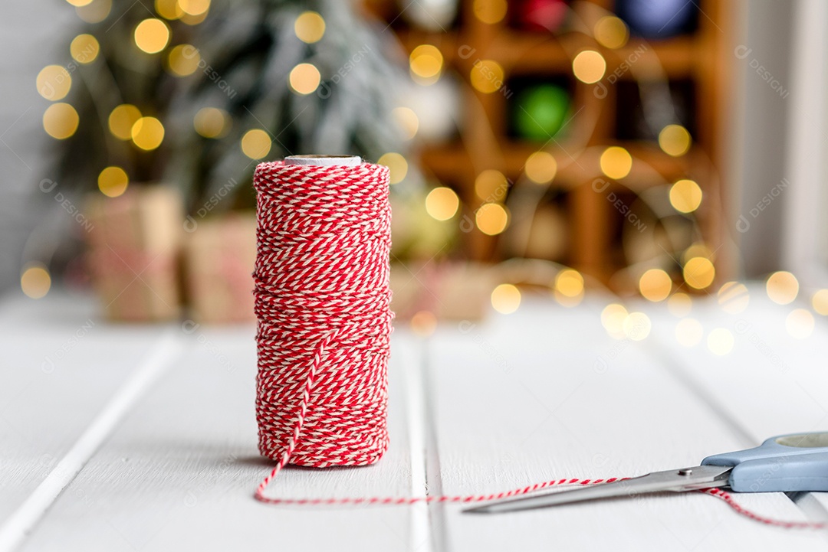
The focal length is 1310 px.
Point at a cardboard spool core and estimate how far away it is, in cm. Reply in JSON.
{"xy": [324, 160], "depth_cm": 52.9}
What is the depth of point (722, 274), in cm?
101.9
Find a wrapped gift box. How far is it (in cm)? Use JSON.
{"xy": [136, 253], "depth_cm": 82.7}
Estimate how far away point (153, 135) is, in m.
0.993
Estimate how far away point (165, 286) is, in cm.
83.9
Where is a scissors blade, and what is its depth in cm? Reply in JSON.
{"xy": [618, 488], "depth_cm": 50.0}
